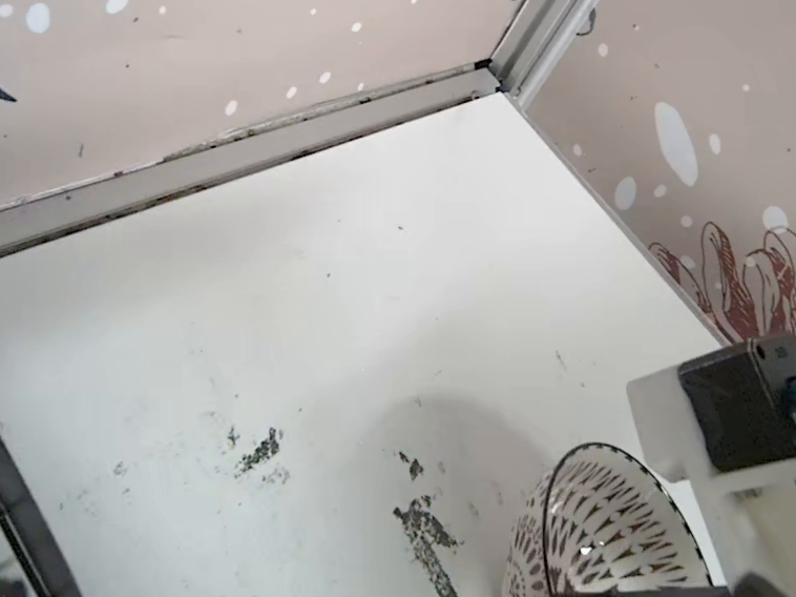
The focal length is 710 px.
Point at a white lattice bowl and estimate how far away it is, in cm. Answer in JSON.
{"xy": [602, 531], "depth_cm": 32.4}
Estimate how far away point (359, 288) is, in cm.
41.9
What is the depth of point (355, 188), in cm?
46.5
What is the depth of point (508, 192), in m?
0.521
